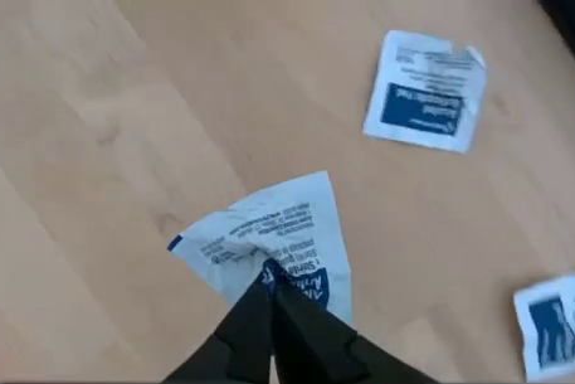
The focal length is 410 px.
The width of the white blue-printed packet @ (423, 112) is 4.9 cm.
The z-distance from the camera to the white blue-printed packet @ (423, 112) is 18.9 cm.
